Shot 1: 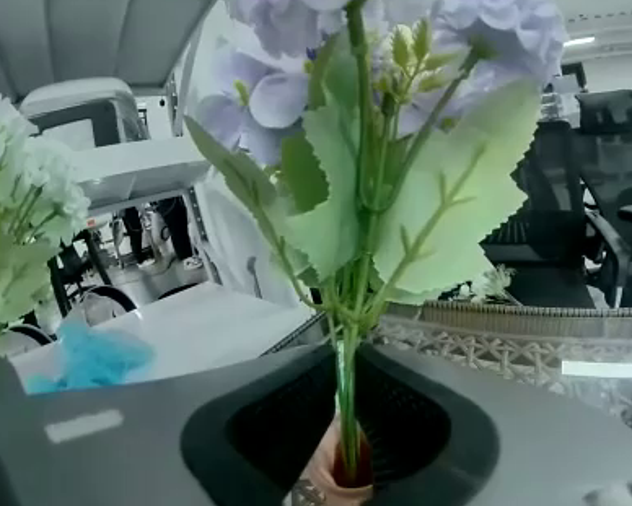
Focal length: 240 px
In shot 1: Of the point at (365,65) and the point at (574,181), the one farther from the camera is the point at (574,181).
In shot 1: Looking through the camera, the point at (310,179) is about ten centimetres away.
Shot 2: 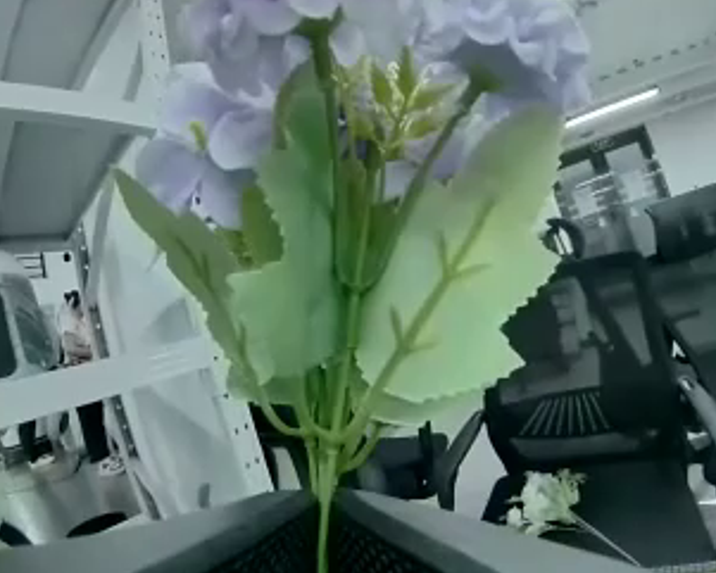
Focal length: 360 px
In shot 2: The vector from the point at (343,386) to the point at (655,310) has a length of ninety-nine centimetres.
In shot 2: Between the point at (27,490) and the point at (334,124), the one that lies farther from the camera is the point at (27,490).
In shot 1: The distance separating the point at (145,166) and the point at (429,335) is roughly fifty-three centimetres.
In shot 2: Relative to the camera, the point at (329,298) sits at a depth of ten centimetres.
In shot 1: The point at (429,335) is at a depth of thirty-five centimetres.
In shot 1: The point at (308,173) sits ten centimetres from the camera.
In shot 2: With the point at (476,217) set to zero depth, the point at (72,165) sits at forty-nine centimetres.
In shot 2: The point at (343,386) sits ten centimetres from the camera.
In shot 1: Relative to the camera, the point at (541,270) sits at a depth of sixty-six centimetres.
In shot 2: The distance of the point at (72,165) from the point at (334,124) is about seventy-seven centimetres.
